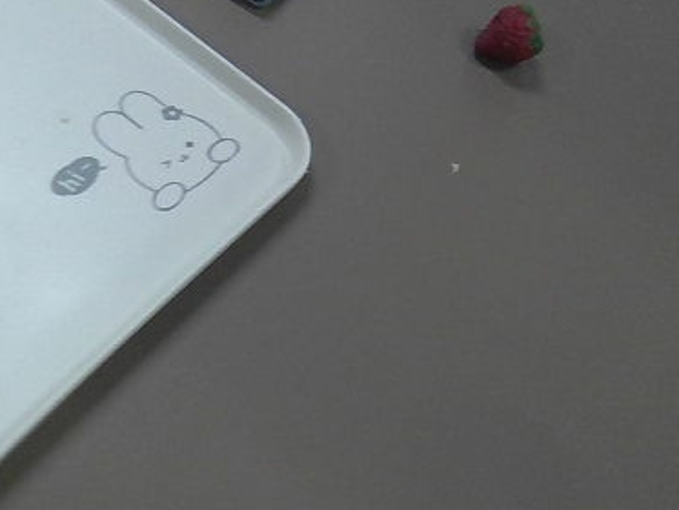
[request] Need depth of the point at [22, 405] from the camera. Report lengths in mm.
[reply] 335
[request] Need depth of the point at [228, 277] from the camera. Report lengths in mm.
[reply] 395
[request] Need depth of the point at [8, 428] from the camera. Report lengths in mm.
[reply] 328
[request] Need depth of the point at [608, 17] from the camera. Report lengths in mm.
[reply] 570
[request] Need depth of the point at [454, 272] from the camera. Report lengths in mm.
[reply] 432
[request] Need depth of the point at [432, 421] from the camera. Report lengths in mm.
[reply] 384
